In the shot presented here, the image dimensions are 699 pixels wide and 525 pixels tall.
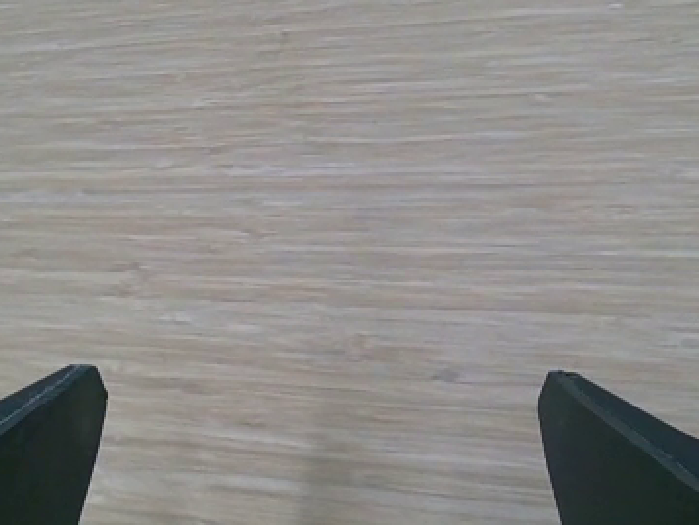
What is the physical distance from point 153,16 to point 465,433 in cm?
27.8

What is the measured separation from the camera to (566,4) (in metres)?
0.343

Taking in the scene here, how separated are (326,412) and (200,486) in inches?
2.05

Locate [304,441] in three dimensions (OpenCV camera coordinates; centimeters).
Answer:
(-1.6, 6.4, 26.9)

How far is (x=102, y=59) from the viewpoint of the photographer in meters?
0.399

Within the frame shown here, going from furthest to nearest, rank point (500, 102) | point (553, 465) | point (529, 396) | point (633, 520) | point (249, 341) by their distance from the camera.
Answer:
point (500, 102) > point (249, 341) > point (529, 396) > point (553, 465) > point (633, 520)

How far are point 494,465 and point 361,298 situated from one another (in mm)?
80

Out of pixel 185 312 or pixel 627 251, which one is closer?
pixel 627 251

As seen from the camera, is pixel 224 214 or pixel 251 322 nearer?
pixel 251 322

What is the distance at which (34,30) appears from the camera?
426mm

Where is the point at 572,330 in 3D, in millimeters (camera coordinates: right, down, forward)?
(77, 24, 267)

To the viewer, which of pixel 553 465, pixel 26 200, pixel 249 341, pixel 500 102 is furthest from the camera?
pixel 26 200

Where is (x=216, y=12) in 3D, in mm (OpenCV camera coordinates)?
(-68, -127, 397)

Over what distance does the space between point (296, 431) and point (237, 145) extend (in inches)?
5.49

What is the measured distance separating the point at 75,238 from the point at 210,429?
12.0 centimetres

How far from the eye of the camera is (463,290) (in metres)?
0.284

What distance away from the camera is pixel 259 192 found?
0.330m

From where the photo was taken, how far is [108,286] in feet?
1.063

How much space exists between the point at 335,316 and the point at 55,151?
0.177 meters

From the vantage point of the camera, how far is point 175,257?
0.323 m

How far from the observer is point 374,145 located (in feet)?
1.079

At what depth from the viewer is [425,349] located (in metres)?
0.276

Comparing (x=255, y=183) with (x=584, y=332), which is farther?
(x=255, y=183)
